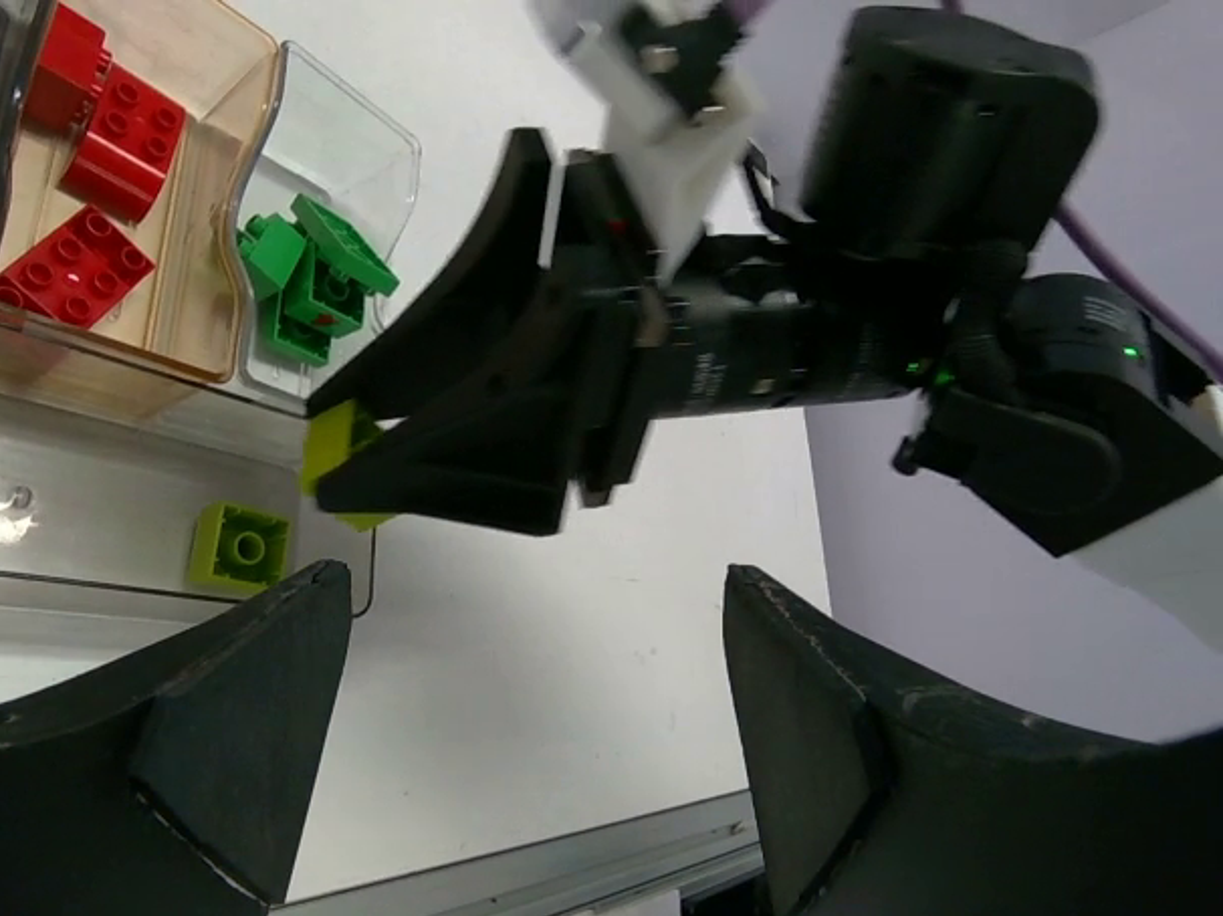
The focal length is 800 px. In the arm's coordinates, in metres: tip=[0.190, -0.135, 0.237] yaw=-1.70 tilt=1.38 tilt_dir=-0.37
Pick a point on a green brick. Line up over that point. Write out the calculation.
Green brick: pixel (269, 243)
Spot straight below the gripper: (60, 682)
Error right in the image ~ 0.025 m
Error up in the image ~ 0.187 m
Image right, in the arm's axes = (cos(yaw), sin(yaw)) = (cos(-1.70), sin(-1.70)) = (-0.129, -0.992)
Image up, in the arm's axes = (-sin(yaw), cos(yaw)) = (0.992, -0.129)
Move = error right * image right + error up * image up = 0.025 * (-0.129, -0.992) + 0.187 * (0.992, -0.129) = (0.182, -0.049) m
Goal = tip + move = (0.190, -0.135) + (0.182, -0.049) = (0.372, -0.184) m
Length of the move = sqrt(0.182**2 + (-0.049)**2) = 0.188 m
Lined up before moving (within 0.02 m)? 0.188 >= 0.02, so no
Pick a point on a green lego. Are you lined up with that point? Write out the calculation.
Green lego: pixel (239, 545)
Spot straight below the gripper: (60, 682)
Error right in the image ~ 0.052 m
Error up in the image ~ 0.062 m
Image right, in the arm's axes = (cos(yaw), sin(yaw)) = (cos(-1.70), sin(-1.70)) = (-0.129, -0.992)
Image up, in the arm's axes = (-sin(yaw), cos(yaw)) = (0.992, -0.129)
Move = error right * image right + error up * image up = 0.052 * (-0.129, -0.992) + 0.062 * (0.992, -0.129) = (0.055, -0.060) m
Goal = tip + move = (0.190, -0.135) + (0.055, -0.060) = (0.245, -0.195) m
Length of the move = sqrt(0.055**2 + (-0.060)**2) = 0.081 m
Lined up (within 0.02 m)? 0.081 >= 0.02, so no
